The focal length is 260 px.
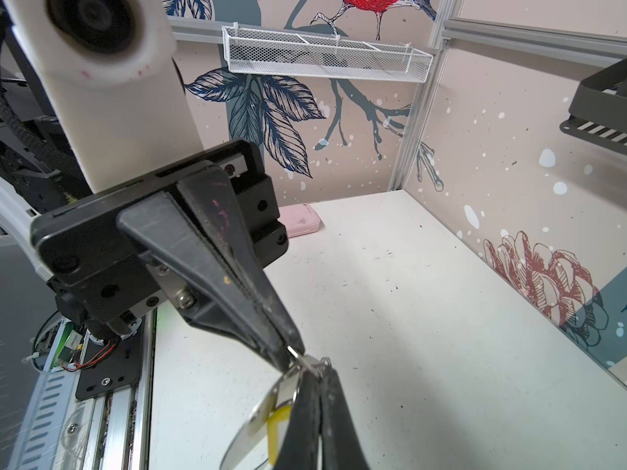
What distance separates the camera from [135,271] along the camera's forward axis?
0.406 ft

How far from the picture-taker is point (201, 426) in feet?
1.152

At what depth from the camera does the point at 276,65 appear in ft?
1.739

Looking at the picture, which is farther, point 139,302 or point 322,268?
point 322,268

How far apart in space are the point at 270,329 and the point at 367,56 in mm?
676

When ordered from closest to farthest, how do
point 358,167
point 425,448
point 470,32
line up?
point 425,448 < point 470,32 < point 358,167

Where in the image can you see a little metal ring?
[307,363]

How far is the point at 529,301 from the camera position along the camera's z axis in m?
0.586

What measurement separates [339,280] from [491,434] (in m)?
0.320

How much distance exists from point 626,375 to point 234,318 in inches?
28.24

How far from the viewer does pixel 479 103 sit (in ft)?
2.046

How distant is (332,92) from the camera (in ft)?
2.187

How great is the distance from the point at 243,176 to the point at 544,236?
65.8cm

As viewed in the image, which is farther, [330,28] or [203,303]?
[330,28]

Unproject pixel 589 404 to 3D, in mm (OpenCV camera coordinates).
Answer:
(437, 251, 409)

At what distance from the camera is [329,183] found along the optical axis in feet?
2.711

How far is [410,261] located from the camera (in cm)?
61.3

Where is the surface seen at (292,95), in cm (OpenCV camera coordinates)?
(-5.0, -31.7, 63.7)
